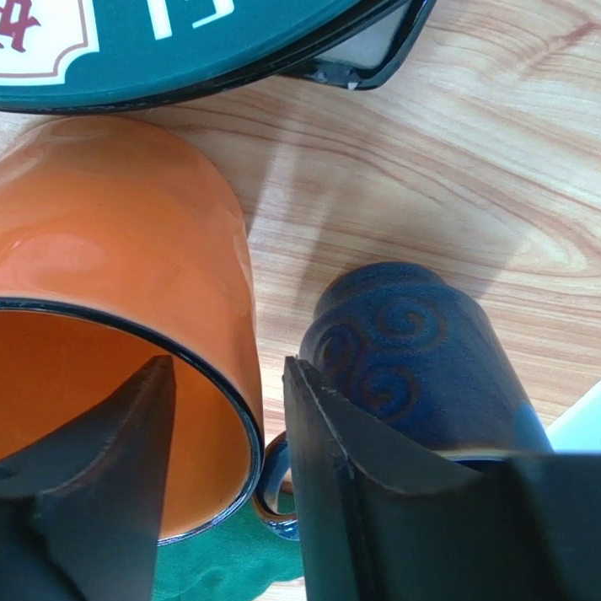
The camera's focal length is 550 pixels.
**Suppose I rotate this shot 90° counterclockwise to make it portrait. Will the dark blue mug at (409, 354) sit higher or lower in the frame than the orange mug at (79, 240)?**
Higher.

**Sweeping left in the camera image, does the gripper travel toward or away from the dark blue mug at (409, 354)?**
Away from.

